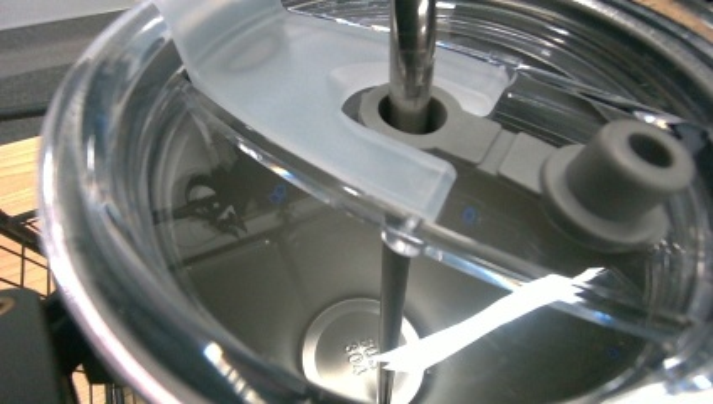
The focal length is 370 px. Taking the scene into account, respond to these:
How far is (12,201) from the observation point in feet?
0.731

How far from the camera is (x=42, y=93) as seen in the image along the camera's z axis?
3.758ft

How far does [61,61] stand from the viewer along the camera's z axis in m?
1.221

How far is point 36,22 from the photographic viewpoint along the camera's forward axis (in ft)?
4.089

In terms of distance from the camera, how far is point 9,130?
1.069 m

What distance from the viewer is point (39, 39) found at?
4.170 ft
